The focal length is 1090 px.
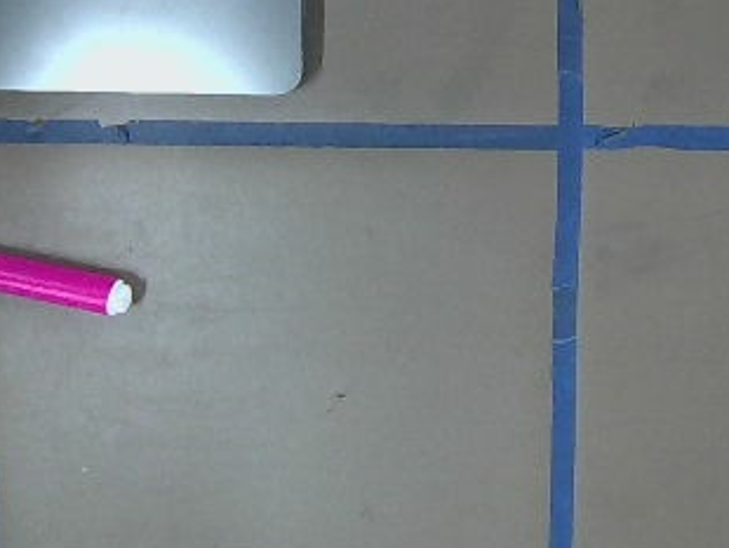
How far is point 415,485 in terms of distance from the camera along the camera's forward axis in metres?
0.474

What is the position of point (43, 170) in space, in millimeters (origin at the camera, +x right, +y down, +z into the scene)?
(-130, -43, 468)

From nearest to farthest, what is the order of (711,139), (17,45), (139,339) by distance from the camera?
(711,139), (17,45), (139,339)

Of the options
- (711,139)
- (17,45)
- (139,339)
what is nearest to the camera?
(711,139)

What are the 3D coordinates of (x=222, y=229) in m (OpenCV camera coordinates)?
(-0.058, -0.019, 0.461)

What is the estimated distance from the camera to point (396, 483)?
0.475 meters

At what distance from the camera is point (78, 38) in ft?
1.459

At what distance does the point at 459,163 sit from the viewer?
1.442ft

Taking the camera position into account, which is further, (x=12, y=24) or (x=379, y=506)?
(x=379, y=506)

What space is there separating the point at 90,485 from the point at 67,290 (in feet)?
0.291

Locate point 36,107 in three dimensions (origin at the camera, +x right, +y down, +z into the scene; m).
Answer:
(-0.132, -0.068, 0.462)

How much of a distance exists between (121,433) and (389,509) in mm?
118

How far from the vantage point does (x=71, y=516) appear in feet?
1.642

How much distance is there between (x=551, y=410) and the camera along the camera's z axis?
457 millimetres

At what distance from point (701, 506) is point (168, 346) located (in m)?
0.234

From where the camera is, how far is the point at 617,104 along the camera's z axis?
1.391ft

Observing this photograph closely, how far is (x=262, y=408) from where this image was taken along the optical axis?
1.562 ft

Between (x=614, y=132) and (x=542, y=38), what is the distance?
0.156 ft

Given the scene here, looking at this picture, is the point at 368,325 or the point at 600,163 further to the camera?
the point at 368,325

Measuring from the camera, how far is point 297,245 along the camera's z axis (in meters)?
0.458

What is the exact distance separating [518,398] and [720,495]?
0.312 feet

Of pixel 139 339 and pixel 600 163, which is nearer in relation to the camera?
pixel 600 163

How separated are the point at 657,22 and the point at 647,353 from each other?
13.6cm
